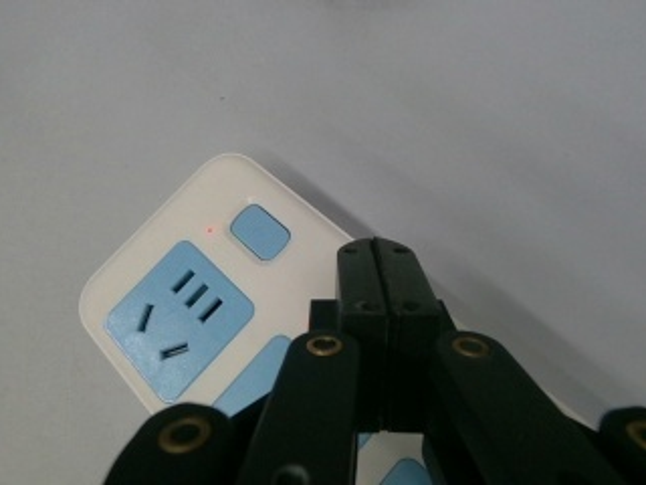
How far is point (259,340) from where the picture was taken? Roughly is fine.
11 cm
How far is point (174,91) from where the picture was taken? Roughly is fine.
19 cm
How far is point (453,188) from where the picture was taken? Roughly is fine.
15 cm
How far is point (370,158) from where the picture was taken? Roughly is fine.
16 cm
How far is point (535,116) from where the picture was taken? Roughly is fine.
15 cm
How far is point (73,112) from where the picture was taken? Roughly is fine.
20 cm
